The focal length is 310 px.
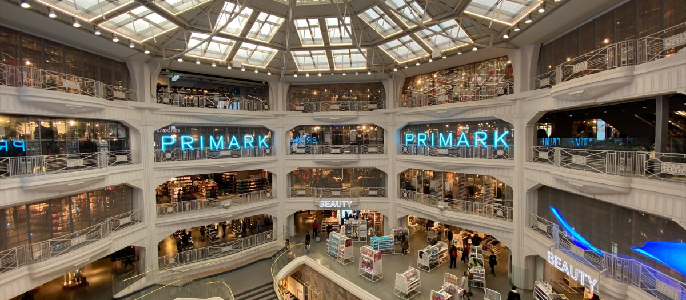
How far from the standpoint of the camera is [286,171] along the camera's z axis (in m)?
24.9

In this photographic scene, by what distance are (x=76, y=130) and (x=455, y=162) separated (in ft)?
70.8

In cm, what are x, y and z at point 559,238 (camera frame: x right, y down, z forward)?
(988, 404, 1399)

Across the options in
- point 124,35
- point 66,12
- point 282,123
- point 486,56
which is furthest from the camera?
point 282,123

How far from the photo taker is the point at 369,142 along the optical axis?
26.0m

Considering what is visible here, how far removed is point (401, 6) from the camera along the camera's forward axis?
654 inches

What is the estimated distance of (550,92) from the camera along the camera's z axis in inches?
525

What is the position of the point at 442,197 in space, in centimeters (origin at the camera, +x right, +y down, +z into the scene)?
(714, 340, 2195)

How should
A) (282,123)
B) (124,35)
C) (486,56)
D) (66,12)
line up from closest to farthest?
(66,12)
(124,35)
(486,56)
(282,123)

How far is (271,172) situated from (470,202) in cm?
1519

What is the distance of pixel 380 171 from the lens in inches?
1022

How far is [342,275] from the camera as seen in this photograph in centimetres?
1789

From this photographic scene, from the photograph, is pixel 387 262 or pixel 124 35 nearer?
pixel 124 35

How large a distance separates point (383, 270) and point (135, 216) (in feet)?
50.5

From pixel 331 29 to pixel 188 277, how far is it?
18082mm

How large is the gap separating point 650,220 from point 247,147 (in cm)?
2262

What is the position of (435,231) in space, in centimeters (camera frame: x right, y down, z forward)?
(704, 619, 2338)

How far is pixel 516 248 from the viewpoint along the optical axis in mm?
17047

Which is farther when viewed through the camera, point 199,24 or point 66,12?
point 199,24

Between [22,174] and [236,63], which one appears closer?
[22,174]

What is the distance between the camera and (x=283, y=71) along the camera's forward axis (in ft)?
69.2

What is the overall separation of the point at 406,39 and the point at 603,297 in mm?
15981

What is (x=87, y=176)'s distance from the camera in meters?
14.6
